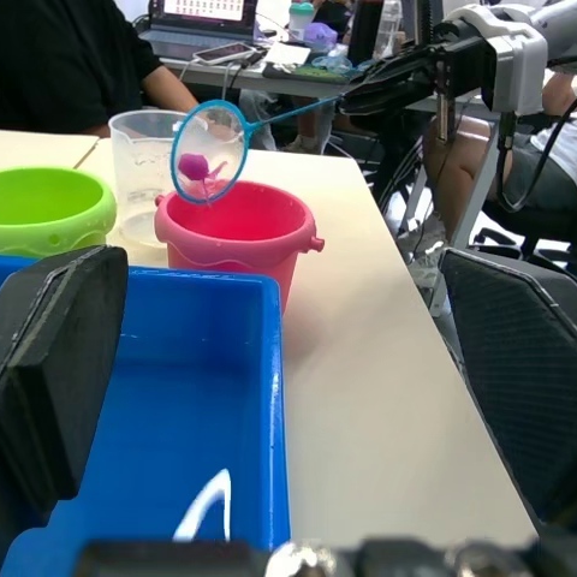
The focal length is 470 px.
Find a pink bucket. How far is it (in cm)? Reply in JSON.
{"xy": [255, 231], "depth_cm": 37.5}
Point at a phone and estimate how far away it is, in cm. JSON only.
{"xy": [227, 53], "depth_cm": 124.4}
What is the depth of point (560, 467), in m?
0.064
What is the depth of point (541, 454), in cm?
6.7
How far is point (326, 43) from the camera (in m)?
1.449
